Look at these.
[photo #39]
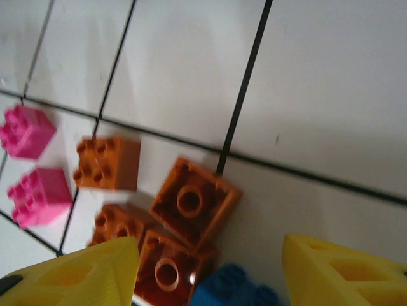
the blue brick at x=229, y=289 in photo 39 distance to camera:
102 millimeters.
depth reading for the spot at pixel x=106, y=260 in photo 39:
71 millimeters.
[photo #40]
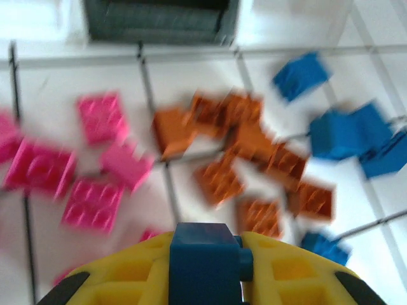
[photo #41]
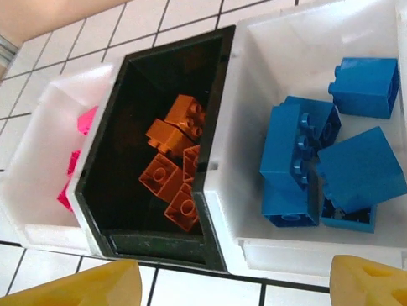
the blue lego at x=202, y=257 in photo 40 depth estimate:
71 millimeters.
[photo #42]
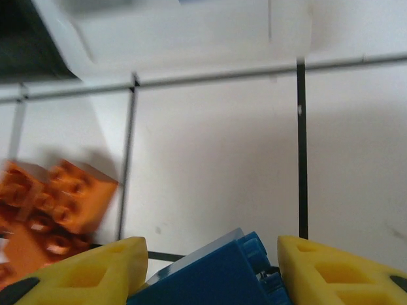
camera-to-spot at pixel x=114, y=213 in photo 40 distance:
166 millimeters.
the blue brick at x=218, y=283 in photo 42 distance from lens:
72 millimeters.
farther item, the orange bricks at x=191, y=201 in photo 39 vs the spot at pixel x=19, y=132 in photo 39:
The spot at pixel x=19, y=132 in photo 39.
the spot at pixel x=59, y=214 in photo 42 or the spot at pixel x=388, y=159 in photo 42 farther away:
The spot at pixel x=59, y=214 in photo 42.
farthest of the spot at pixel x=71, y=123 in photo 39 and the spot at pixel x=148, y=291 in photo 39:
The spot at pixel x=71, y=123 in photo 39.
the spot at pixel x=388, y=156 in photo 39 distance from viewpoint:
104 millimeters.
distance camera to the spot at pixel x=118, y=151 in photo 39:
141 millimeters.
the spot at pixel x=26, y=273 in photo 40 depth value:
159 millimeters.
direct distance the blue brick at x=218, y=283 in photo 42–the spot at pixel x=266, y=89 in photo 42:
100 millimeters.
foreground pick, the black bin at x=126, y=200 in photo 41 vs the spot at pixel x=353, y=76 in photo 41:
The spot at pixel x=353, y=76 in photo 41.
